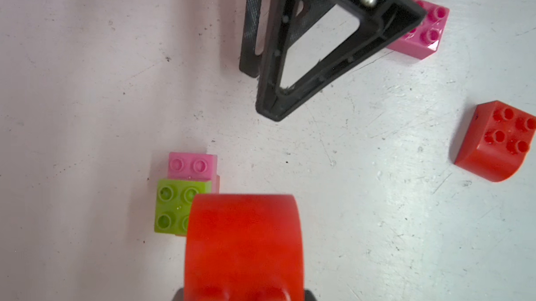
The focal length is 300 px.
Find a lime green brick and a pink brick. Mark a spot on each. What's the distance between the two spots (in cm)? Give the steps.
Lime green brick: at (174, 196), depth ~ 18.3 cm
Pink brick: at (195, 167), depth ~ 20.2 cm
Difference in the image plane ~ 1.8 cm
Depth difference = 20.2 - 18.3 = 1.9 cm
Straight-line distance = sqrt(difference in the image plane**2 + depth difference**2) = sqrt(1.8**2 + 1.9**2) = 2.6 cm
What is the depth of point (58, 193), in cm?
25.1
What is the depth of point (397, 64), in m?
0.234
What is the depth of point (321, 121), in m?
0.236
